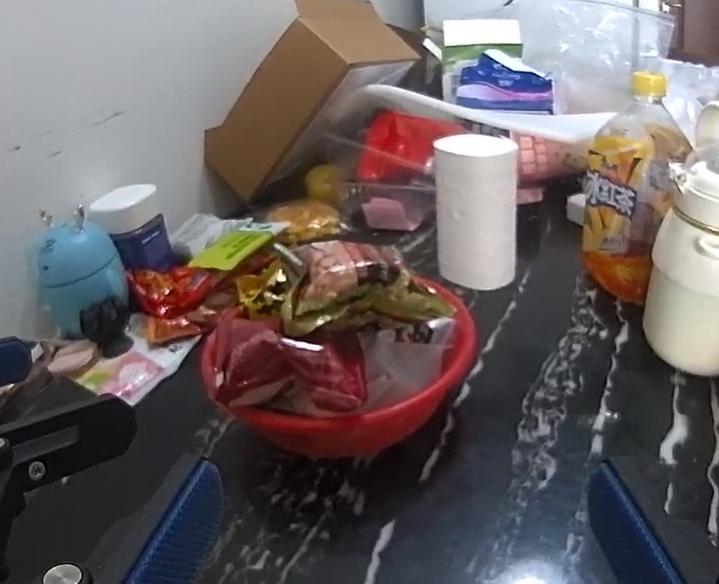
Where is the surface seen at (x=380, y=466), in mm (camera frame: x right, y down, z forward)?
(12, 109, 337)

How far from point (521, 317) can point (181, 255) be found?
37.0 centimetres

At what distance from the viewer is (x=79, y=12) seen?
0.480 meters

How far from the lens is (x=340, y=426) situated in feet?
0.951

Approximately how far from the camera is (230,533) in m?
0.301

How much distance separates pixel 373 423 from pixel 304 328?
62mm

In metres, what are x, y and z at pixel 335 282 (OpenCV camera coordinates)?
(-0.013, -0.005, 0.305)

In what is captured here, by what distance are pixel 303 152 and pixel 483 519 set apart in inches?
21.06

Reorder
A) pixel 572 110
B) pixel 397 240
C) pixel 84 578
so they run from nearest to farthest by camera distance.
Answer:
pixel 84 578 < pixel 397 240 < pixel 572 110

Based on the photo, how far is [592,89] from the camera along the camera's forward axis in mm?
713

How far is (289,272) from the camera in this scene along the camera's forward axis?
340 millimetres

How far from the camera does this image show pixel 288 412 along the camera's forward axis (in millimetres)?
306

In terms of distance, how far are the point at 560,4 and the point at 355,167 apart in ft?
1.276

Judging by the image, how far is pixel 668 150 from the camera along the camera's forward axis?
0.386m

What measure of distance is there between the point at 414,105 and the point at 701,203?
387mm

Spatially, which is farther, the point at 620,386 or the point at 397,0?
the point at 397,0

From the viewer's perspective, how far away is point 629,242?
16.84 inches

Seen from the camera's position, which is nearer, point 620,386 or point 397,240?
point 620,386

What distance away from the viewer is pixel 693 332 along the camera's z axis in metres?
0.342

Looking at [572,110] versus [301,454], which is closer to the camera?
[301,454]

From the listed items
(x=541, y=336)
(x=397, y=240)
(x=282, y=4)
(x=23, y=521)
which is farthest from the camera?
(x=282, y=4)

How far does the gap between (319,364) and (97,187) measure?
1.326ft

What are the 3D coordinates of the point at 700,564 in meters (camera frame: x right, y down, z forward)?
(0.056, 0.045, 0.071)
